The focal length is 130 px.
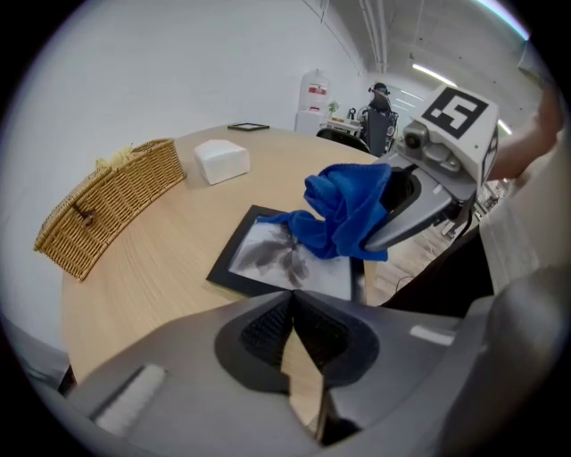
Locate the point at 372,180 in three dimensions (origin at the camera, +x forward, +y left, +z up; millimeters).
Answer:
(95, -68, 39)

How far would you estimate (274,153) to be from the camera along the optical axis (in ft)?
1.213

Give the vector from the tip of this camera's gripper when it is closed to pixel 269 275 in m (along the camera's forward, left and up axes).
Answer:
(0.018, 0.026, 0.007)

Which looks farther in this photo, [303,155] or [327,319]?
[303,155]

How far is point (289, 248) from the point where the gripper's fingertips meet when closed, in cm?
5.1

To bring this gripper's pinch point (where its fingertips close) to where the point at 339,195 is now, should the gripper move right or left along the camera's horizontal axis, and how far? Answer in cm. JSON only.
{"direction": "right", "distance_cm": 3.5}

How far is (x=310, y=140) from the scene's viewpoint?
20.90 inches

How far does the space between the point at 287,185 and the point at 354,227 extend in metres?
0.181

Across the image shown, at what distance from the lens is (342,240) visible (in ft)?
0.364

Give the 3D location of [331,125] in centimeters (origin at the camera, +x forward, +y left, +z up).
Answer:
(148.3, -57.5, 137.2)

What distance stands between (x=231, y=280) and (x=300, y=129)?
170.8 cm

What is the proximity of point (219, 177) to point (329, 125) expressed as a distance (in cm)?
192.1

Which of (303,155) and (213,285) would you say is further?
(303,155)

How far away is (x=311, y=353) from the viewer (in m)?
0.085

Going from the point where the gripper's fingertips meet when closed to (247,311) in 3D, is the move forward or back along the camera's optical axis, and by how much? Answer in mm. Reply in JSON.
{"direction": "back", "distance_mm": 43}

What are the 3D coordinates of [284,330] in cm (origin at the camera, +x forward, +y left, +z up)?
(9.1, 0.3, -8.1)

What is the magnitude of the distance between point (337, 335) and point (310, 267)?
0.275 ft

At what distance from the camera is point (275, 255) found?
0.143 metres

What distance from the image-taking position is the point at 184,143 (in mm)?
467

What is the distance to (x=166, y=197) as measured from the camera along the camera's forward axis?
0.672ft

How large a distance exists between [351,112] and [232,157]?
287.8 centimetres

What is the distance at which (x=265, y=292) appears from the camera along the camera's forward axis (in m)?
0.116

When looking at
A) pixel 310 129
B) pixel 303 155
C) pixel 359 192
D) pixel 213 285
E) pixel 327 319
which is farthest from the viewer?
pixel 310 129

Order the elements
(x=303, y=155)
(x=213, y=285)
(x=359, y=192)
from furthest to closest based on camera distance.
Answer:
(x=303, y=155) → (x=213, y=285) → (x=359, y=192)

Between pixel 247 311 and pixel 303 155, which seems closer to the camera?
pixel 247 311

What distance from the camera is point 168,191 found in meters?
0.218

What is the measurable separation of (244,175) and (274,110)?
1.222 meters
